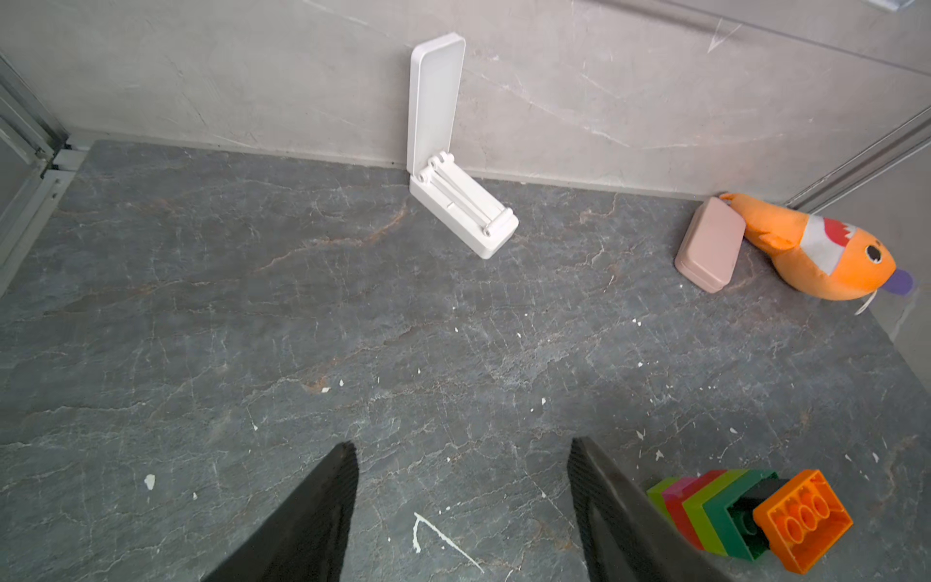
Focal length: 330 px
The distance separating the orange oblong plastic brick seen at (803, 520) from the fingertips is 26.5 cm.
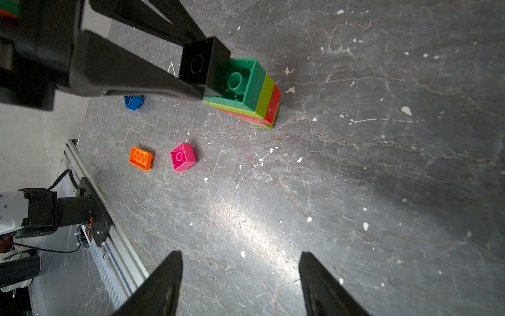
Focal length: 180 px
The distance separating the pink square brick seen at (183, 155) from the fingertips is 21.2 cm.
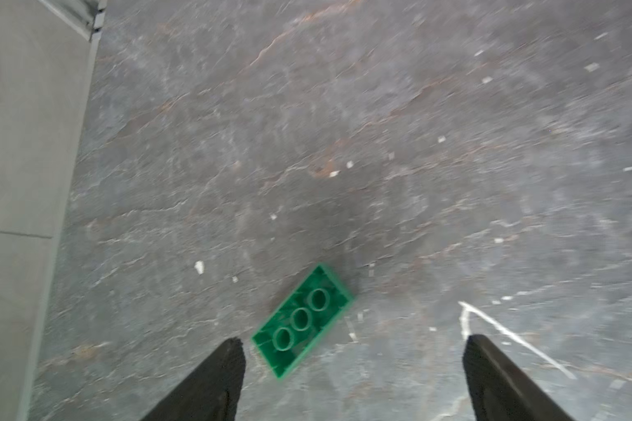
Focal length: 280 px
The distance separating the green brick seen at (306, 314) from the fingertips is 9.3 cm.
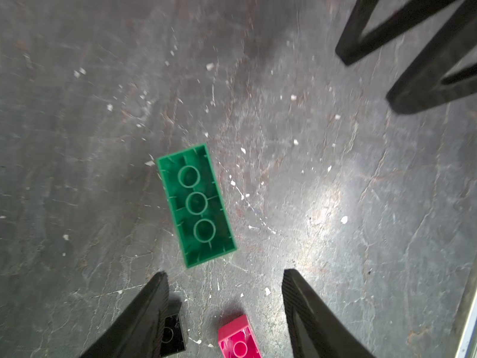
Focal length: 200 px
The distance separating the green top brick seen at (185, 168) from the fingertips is 6.1 cm.
